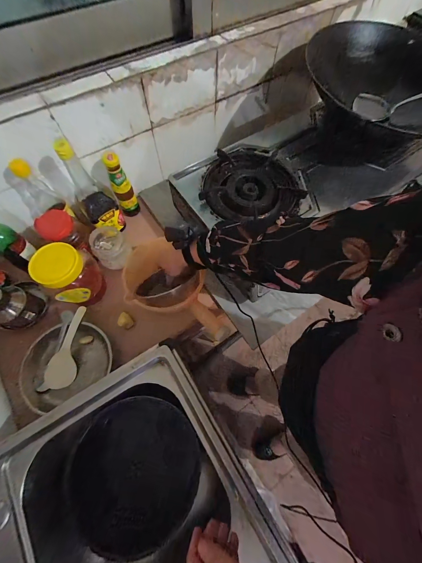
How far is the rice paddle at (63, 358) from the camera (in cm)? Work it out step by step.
Opposite edges: (81, 306), (56, 390)
Actual span ≈ 20.1 cm
Span in pixels = sqrt((81 - 56)^2 + (390 - 306)^2) = 88 px
Focal length ≈ 230 px
Distance from the camera = focal length * actual span / span in pixels = 230 * 20.1 / 88 = 52.5 cm
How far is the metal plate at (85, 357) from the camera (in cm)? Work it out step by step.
Opposite edges: (19, 390), (107, 336)
Actual span ≈ 23.2 cm
Span in pixels = sqrt((107 - 19)^2 + (390 - 336)^2) = 103 px
Distance from the camera = focal length * actual span / span in pixels = 230 * 23.2 / 103 = 51.8 cm
